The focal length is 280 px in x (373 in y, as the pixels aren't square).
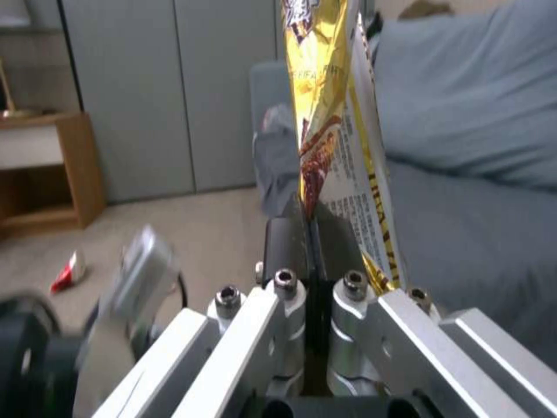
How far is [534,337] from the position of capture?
11.26 inches
